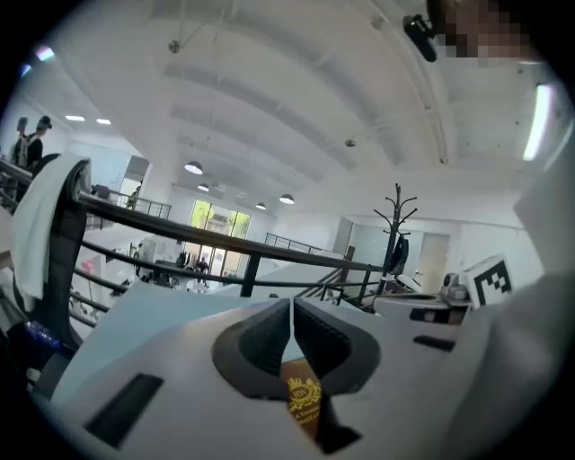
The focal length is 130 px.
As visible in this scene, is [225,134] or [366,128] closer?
[366,128]

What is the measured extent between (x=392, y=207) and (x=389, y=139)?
1742 mm

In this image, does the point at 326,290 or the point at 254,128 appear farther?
the point at 254,128

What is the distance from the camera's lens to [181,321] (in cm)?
31.5

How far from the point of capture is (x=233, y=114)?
2.665 m

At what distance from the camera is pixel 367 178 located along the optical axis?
375.4 centimetres

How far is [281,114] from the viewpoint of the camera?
2.570 m

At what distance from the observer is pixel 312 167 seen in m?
4.259

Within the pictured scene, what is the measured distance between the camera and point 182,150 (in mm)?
4154

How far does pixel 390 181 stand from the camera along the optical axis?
10.267ft

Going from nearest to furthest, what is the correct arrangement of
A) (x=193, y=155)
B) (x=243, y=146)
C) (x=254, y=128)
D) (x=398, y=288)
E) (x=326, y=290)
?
1. (x=326, y=290)
2. (x=398, y=288)
3. (x=254, y=128)
4. (x=243, y=146)
5. (x=193, y=155)

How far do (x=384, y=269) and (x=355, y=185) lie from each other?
12.708 feet

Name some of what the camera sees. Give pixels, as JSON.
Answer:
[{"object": "book", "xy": [305, 402]}]

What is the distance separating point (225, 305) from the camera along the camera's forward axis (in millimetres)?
504

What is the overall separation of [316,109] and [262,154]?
2.380m

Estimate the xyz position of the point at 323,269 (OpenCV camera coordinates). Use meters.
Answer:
(0.851, 0.963, 3.140)

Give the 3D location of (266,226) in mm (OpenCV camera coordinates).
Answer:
(-1108, -175, 6591)

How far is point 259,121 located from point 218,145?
2014 mm
